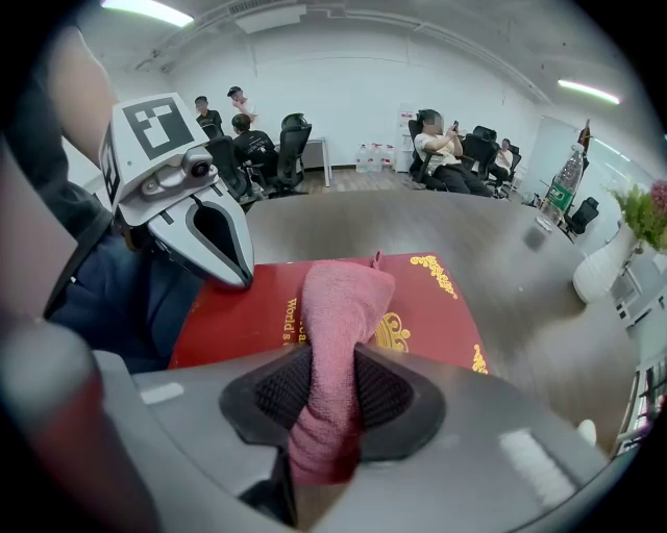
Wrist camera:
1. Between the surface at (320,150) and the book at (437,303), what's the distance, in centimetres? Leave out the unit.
307.0
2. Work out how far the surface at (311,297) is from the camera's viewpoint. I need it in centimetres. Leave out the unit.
11.7
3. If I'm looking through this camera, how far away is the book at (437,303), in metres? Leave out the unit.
0.122
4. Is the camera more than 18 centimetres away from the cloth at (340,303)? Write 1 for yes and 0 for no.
0
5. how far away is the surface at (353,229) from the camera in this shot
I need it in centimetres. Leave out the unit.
27.9
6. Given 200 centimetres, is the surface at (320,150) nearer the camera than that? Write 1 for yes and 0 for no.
0
